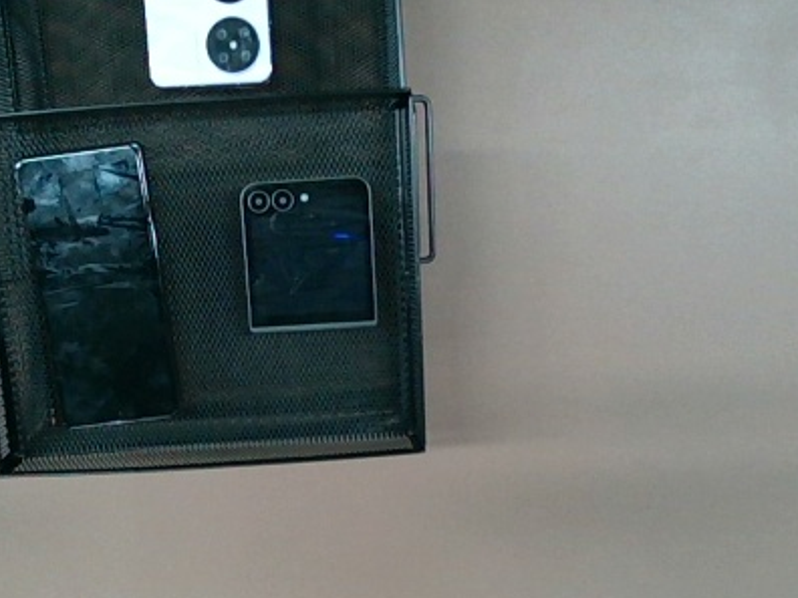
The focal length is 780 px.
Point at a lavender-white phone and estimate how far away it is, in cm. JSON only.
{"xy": [210, 11], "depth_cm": 47.0}
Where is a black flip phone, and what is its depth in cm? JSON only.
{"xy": [307, 252], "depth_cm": 42.9}
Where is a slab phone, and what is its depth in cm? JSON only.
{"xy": [95, 284], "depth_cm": 44.2}
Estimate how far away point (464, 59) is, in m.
0.546
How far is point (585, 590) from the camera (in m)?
0.620
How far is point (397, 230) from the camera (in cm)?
43.6
